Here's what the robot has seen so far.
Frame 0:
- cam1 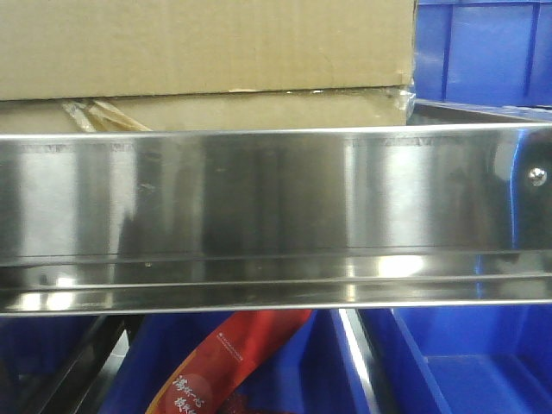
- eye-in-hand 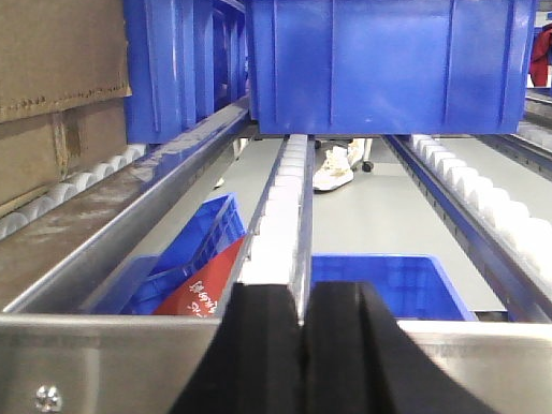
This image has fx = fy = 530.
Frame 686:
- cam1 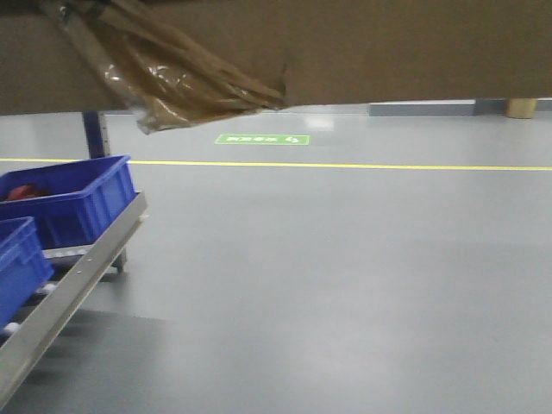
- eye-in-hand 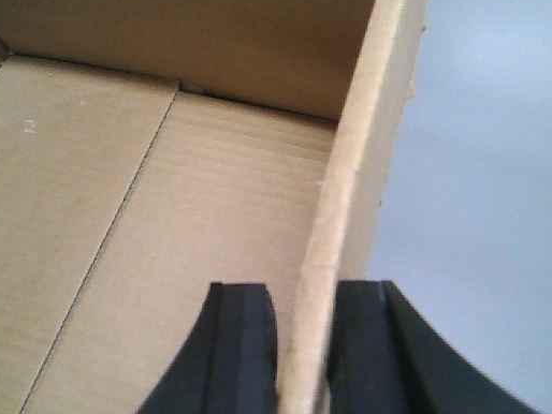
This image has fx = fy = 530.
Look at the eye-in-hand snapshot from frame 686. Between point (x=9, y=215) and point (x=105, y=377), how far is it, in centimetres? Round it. 12
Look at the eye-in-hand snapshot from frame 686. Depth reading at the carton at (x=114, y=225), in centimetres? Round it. 32
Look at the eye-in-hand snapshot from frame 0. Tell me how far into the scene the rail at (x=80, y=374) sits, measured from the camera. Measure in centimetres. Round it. 17
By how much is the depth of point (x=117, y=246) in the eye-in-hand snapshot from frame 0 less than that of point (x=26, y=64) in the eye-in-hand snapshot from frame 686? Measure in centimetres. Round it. 9
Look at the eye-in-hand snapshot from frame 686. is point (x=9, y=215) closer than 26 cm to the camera no
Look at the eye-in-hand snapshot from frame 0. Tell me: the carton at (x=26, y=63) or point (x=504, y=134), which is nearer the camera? carton at (x=26, y=63)
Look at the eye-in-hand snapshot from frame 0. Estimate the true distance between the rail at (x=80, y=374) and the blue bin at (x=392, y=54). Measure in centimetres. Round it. 53
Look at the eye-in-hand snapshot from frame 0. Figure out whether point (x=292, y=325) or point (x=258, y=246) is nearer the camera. point (x=292, y=325)
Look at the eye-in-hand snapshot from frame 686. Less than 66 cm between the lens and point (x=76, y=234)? yes
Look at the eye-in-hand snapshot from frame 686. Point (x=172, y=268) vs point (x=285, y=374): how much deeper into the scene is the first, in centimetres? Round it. 22
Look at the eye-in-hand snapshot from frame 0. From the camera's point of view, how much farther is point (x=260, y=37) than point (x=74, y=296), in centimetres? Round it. 37
